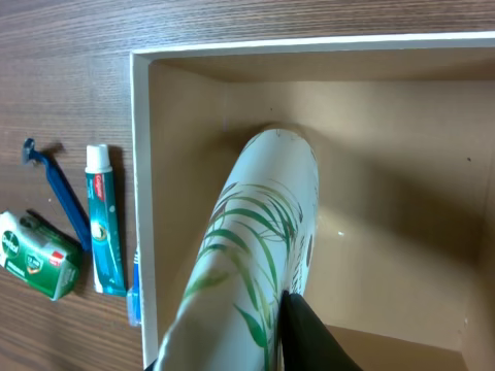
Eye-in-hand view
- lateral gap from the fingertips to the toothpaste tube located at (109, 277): 143 mm left
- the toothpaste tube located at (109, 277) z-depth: 312 mm
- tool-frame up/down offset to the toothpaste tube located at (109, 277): 138 mm down
